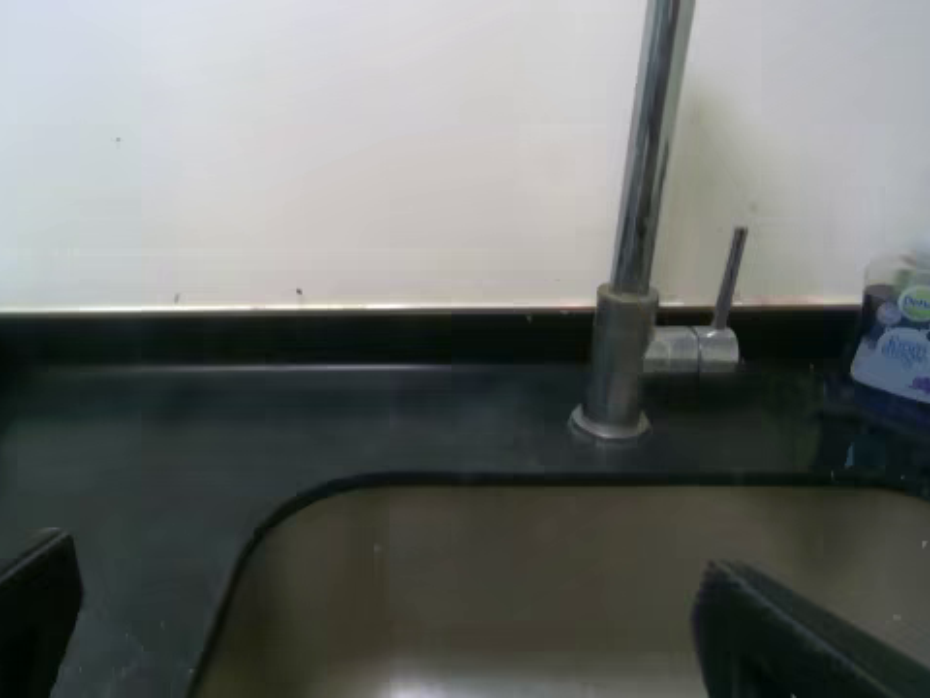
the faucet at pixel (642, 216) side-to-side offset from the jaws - Right 14 cm
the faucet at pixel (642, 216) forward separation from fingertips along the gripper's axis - 28 cm
